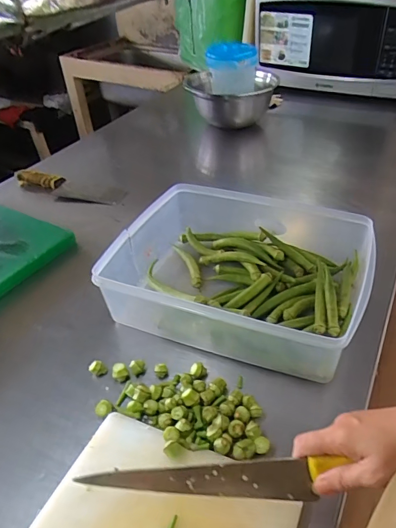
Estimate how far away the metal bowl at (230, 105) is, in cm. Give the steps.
Opposite edges: (182, 86), (278, 82)
Actual span ≈ 28.2 cm
Span in pixels = sqrt((278 - 182)^2 + (86 - 82)^2) = 96 px
Focal length ≈ 400 px
Distance from the camera = focal length * actual span / span in pixels = 400 * 28.2 / 96 = 117.5 cm
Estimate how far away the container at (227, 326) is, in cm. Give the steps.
Opposite edges: (115, 239), (367, 307)
Actual span ≈ 40.9 cm
Span in pixels = sqrt((367 - 115)^2 + (307 - 239)^2) = 261 px
Distance from the camera = focal length * actual span / span in pixels = 400 * 40.9 / 261 = 62.7 cm
